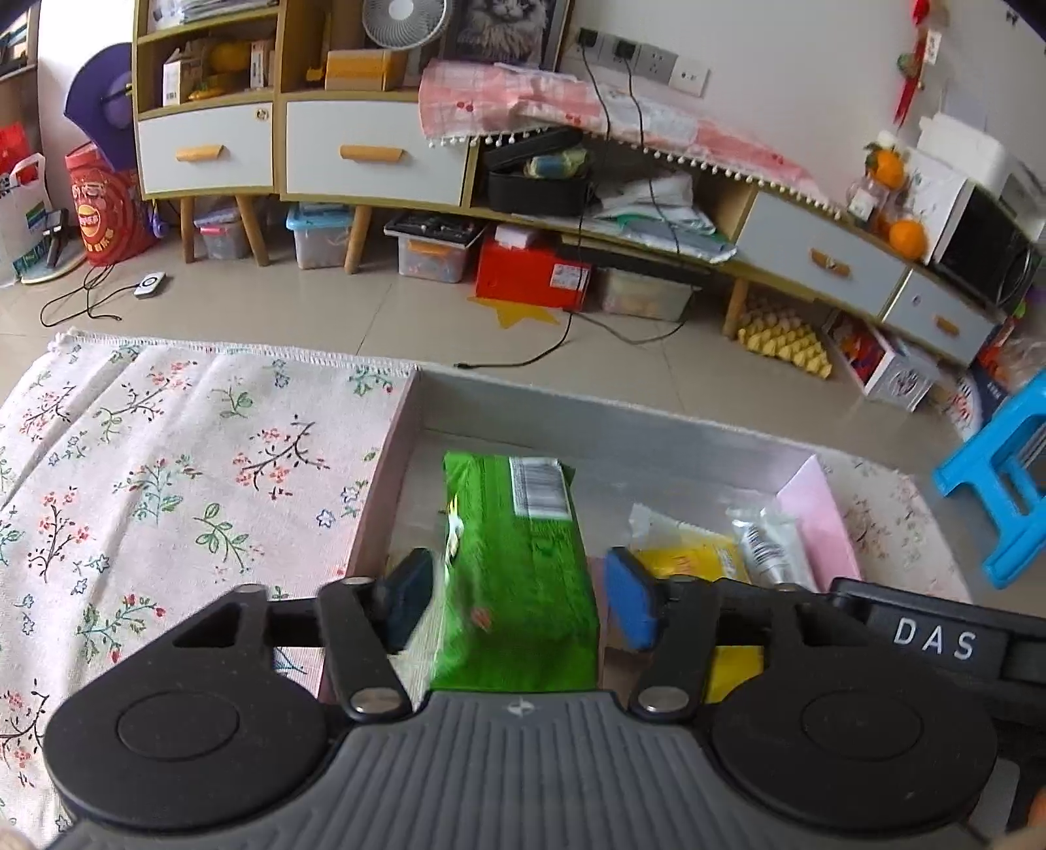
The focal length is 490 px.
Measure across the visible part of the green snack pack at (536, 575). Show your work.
Actual size ≈ 4.8 cm
Edge pixels: (446, 570), (589, 578)
Size in pixels = sqrt((589 - 446)^2 + (578 - 570)^2) = 143 px
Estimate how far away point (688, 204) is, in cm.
86.5
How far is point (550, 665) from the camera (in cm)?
14.1
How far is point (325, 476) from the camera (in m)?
0.244
